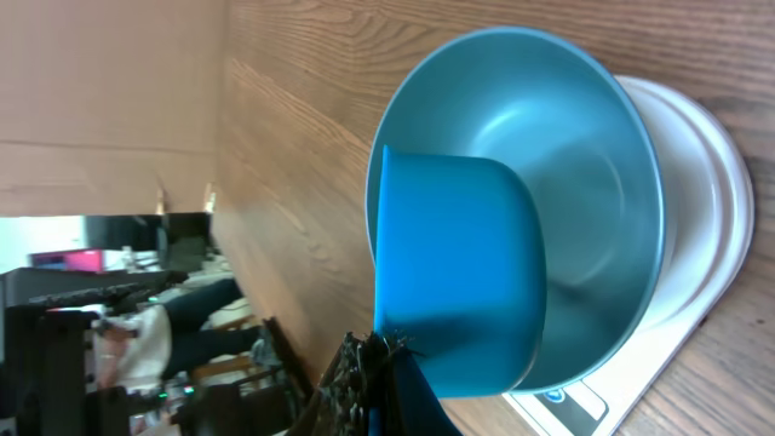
width (the blue scoop located at (461, 268)): 5 cm.
more distant of the blue scoop located at (461, 268) / the teal bowl located at (510, 98): The teal bowl.
the blue scoop located at (461, 268) long side: 7 cm.
